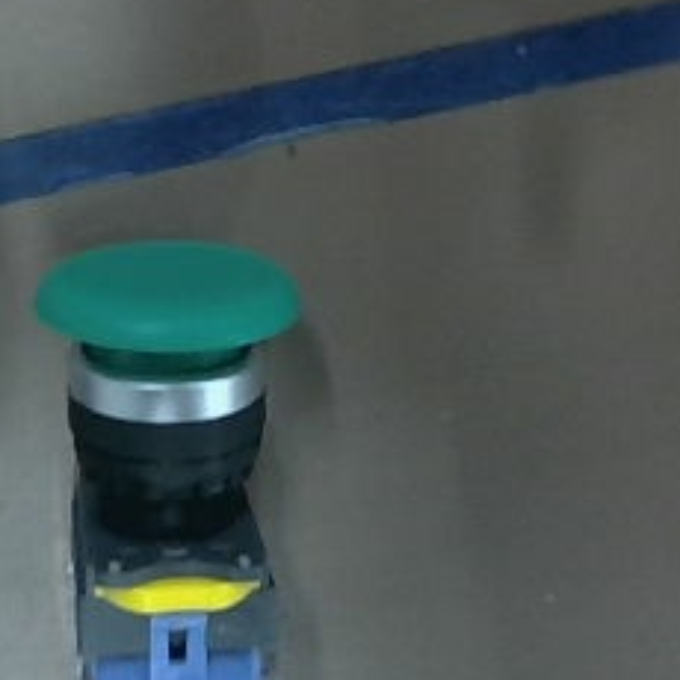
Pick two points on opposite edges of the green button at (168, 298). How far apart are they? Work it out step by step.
True size: about 3.7 cm
Endpoints: (41, 282), (296, 315)
Size in the image = sqrt((296 - 41)^2 + (315 - 282)^2) = 257 px
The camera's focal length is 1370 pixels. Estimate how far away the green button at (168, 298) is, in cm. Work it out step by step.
Depth = focal length * true size / size in the image = 1370 * 3.7 / 257 = 19.7 cm
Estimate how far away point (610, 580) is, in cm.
23.9
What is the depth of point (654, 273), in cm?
22.6
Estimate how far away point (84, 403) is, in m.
0.197
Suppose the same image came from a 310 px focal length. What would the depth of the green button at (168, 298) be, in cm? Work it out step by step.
Depth = focal length * true size / size in the image = 310 * 3.7 / 257 = 4.5 cm
